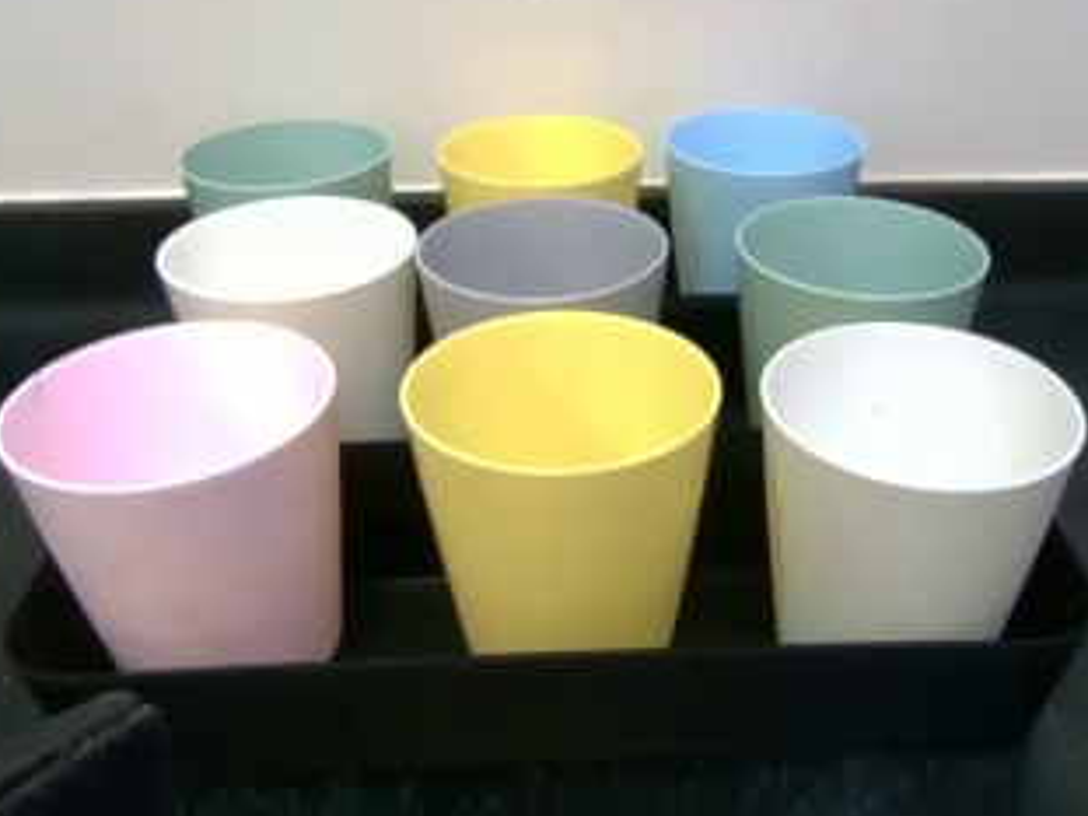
Query: If the pink cup at [166, 439] is nudged a bit to the right in the camera view, does the horizontal gap between it and the teal cup at [851, 260] shrink?
Result: yes
Query: With a dark bar growing down from the image's top, would the teal cup at [851, 260] stay uncovered longer than the pink cup at [166, 439]?
Result: no
Query: If the teal cup at [851, 260]'s image x-coordinate (increasing rightward) were mistakenly reported using the pink cup at [166, 439]'s, would the value be too small or too large?
Result: too small
